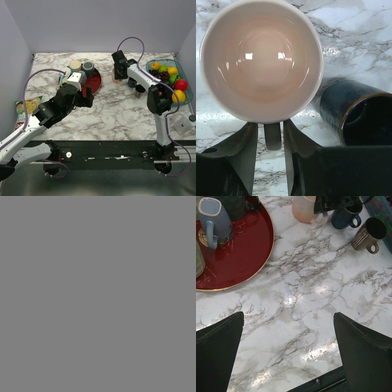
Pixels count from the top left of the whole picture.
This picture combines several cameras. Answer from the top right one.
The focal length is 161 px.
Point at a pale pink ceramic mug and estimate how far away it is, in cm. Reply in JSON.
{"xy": [261, 61], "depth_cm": 14.7}
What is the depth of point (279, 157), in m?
0.24
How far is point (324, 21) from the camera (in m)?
0.19
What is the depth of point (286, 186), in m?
0.26
